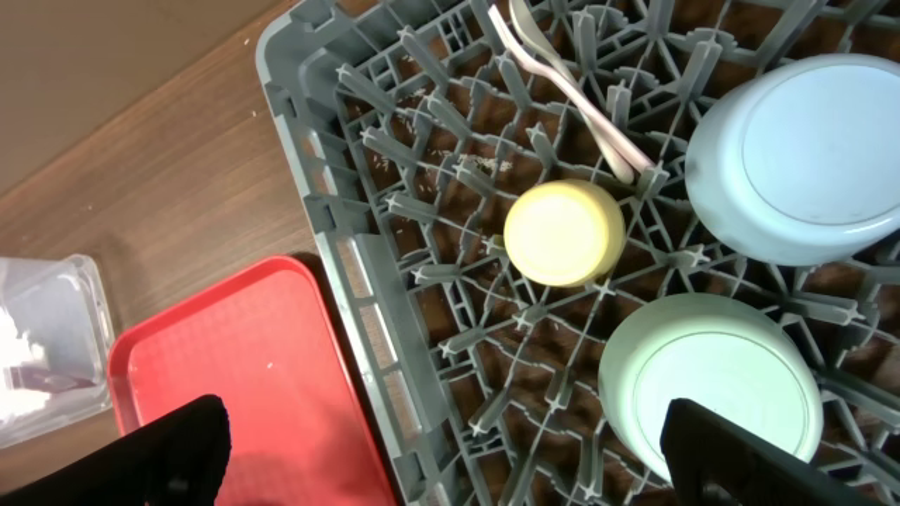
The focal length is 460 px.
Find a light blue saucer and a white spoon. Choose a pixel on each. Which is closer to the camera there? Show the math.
Light blue saucer: pixel (802, 155), depth ≈ 23.2 cm
White spoon: pixel (564, 78), depth ≈ 29.6 cm
Compare the depths: 23.2 < 29.6
Closer to the camera: light blue saucer
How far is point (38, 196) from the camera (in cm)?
57.9
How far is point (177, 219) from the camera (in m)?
0.500
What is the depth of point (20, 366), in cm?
56.3
